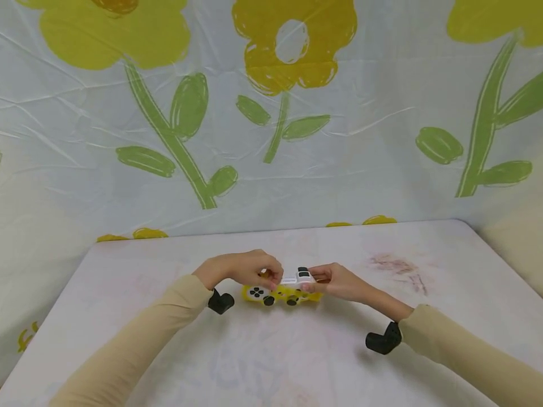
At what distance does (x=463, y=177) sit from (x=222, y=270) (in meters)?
0.59

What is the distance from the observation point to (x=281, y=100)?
0.48m

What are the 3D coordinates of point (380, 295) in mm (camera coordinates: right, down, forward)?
(176, 163, 439)

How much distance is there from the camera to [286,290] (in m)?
0.50

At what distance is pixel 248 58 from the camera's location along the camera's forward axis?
43.0 cm

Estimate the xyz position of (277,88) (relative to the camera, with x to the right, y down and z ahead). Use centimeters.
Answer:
(0.9, -22.0, 46.0)

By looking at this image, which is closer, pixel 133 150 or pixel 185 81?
pixel 185 81

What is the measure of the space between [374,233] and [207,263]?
0.47 m

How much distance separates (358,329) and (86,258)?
0.68 metres

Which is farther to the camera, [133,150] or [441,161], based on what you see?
[441,161]

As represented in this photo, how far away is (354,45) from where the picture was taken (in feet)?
1.42

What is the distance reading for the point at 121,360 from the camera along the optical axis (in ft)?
1.00

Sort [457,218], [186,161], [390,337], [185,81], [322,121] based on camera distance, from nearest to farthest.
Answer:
[390,337] < [185,81] < [322,121] < [186,161] < [457,218]

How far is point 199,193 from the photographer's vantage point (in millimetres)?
624

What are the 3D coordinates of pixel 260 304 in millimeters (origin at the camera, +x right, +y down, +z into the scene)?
(-24, 231, 551)

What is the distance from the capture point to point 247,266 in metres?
0.44

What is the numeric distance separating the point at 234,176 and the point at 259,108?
0.17 metres

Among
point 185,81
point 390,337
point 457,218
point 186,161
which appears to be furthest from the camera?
point 457,218

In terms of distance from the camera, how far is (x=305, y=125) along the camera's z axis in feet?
1.70

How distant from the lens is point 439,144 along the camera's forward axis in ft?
1.86

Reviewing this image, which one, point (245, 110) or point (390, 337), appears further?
point (245, 110)

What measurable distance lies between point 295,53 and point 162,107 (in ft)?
0.85

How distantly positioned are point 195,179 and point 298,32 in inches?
14.44
